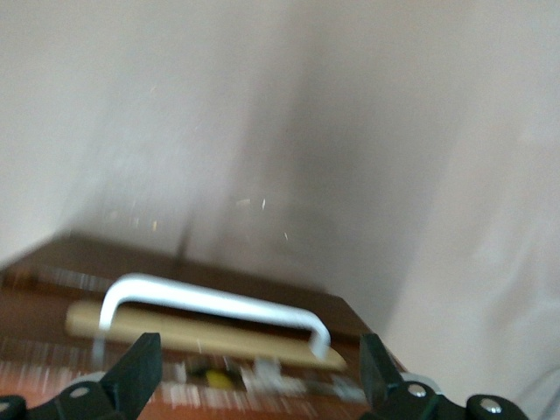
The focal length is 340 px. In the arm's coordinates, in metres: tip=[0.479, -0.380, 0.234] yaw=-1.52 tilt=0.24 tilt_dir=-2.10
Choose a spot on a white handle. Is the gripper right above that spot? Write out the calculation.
White handle: pixel (133, 288)
Spot straight below the gripper: (232, 224)
Error right in the picture ≈ -0.082 m
Error up in the picture ≈ -0.010 m
Picture right, in the arm's axes = (cos(yaw), sin(yaw)) = (cos(-1.52), sin(-1.52)) = (0.051, -0.999)
Picture up, in the arm's axes = (-sin(yaw), cos(yaw)) = (0.999, 0.051)
Move = error right × picture right + error up × picture up = -0.082 × (0.051, -0.999) + (-0.010) × (0.999, 0.051) = (-0.014, 0.081) m
New position = tip + move = (0.479, -0.380) + (-0.014, 0.081) = (0.465, -0.299) m
Length of the move = √((-0.014)² + 0.081²) = 0.082 m
Lined up (within 0.02 m)? 0.082 ≥ 0.02, so no
